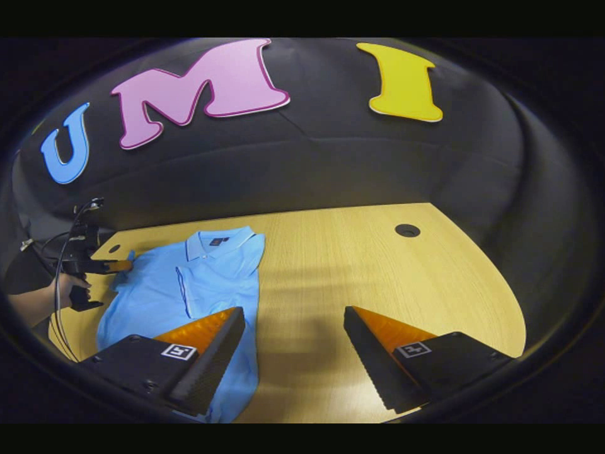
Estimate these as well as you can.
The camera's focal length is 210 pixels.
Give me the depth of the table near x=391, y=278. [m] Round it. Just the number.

0.31

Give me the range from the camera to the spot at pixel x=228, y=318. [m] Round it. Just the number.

0.12

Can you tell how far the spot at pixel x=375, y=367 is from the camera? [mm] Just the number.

78

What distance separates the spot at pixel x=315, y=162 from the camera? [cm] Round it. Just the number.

42

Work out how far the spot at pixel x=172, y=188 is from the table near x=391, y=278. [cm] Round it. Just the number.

54

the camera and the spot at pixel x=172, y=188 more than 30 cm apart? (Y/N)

Y

